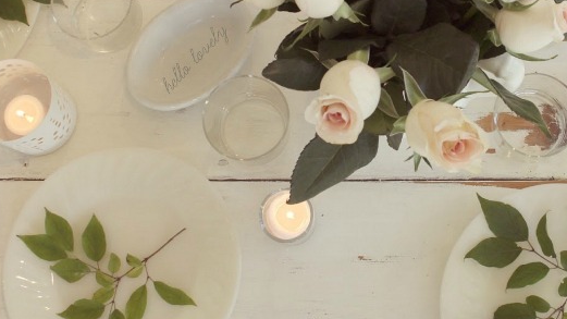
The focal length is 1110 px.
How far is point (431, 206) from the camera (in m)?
1.09
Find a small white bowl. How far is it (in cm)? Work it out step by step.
Position in the image: (188, 50)
Endpoints: (133, 96), (245, 4)
Span in pixels = √((245 - 133)² + (96 - 4)²) = 145 px
True span ≈ 14.7 cm
Depth = focal length · true span / span in pixels = 1110 · 14.7 / 145 = 112.5 cm
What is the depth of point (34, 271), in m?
1.10
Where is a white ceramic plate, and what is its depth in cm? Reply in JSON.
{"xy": [138, 231], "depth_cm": 111.3}
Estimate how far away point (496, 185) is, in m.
1.09
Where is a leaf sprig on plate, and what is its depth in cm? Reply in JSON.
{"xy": [107, 286], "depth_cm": 107.9}
